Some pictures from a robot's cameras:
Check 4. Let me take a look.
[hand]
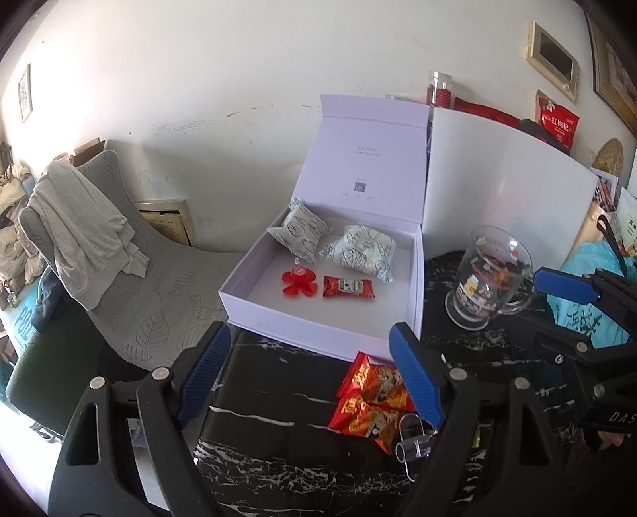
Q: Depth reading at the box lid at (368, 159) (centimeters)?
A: Somewhere near 41.3 cm.
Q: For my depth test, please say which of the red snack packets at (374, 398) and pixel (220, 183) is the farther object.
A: I think pixel (220, 183).
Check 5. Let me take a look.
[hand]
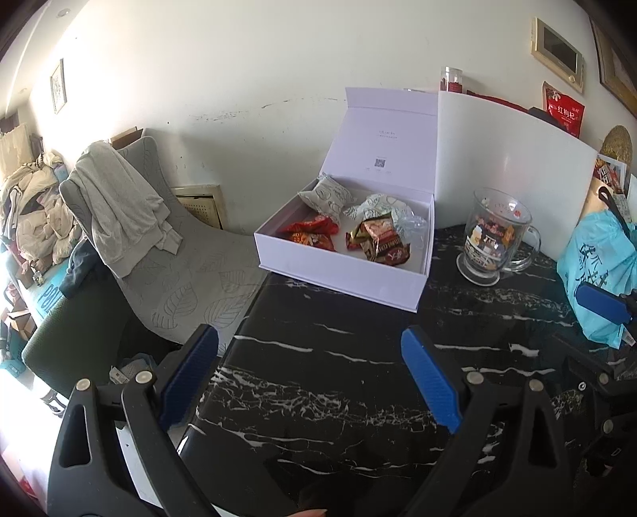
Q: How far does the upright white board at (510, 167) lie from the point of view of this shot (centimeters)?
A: 31.0 cm.
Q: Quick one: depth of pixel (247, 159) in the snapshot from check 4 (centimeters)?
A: Somewhere near 65.6 cm.
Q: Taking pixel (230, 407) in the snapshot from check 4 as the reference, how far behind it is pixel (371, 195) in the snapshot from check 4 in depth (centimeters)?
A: 17.6 cm behind.
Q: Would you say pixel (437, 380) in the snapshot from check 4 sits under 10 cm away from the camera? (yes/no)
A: yes
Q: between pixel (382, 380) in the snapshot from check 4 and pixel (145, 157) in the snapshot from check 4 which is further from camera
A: Pixel (145, 157) in the snapshot from check 4 is the more distant one.
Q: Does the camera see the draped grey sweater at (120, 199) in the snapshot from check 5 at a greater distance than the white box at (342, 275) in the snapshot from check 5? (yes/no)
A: yes
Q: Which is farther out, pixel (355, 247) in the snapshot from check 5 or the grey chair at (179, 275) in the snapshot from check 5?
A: The grey chair at (179, 275) in the snapshot from check 5 is further.
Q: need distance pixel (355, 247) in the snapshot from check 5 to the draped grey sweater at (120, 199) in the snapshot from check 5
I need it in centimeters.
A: Somewhere around 72.1 cm.
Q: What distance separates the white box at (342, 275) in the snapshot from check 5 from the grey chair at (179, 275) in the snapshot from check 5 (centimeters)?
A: Roughly 63.9 cm in a straight line.
